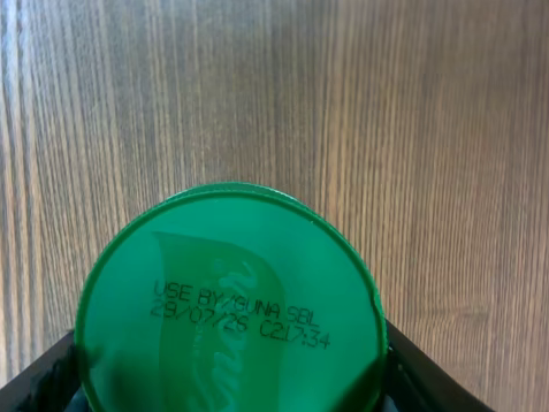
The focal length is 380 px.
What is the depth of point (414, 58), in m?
0.172
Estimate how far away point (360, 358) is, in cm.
7.8
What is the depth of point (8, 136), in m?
0.145
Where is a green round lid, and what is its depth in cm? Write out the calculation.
Pixel: (230, 322)
Endpoints: (80, 299), (377, 297)
Size in pixels = sqrt((377 - 80)^2 + (299 - 297)^2) = 297 px
Real size: about 6.1 cm
Distance from the camera = focal length * real size / size in pixels = 380 * 6.1 / 297 = 7.8 cm
